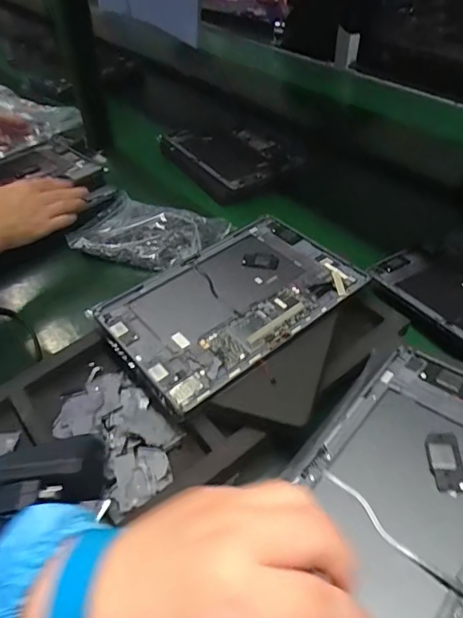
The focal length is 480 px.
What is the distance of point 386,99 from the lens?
1095mm

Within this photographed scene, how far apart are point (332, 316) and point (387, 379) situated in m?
0.126

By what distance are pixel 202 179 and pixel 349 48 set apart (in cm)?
61.0

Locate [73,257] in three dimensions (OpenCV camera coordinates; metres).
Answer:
(-0.220, -0.072, 0.665)

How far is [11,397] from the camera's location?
464mm

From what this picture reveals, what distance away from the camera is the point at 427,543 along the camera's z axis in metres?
0.281

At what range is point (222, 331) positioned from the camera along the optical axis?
0.472 meters

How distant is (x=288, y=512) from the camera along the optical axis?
0.202m

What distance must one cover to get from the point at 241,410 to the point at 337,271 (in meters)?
0.202

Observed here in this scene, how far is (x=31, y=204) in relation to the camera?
0.610 m

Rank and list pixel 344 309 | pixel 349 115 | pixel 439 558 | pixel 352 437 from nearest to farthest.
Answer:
pixel 439 558 < pixel 352 437 < pixel 344 309 < pixel 349 115

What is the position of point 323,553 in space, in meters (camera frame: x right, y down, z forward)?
(0.038, 0.100, 0.195)

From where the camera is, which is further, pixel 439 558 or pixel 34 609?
pixel 439 558

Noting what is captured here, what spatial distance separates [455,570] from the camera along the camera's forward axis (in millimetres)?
267

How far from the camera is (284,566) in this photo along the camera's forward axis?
0.616 feet

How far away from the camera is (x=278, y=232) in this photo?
573 mm

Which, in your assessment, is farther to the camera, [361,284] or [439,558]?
[361,284]

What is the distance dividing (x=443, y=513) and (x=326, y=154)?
1104 mm

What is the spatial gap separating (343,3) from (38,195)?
0.847 m

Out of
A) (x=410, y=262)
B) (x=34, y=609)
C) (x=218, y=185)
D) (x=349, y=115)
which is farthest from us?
(x=349, y=115)

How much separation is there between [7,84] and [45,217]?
447 millimetres

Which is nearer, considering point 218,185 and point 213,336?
point 213,336

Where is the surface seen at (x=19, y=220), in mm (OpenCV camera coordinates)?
(-277, -115, 624)
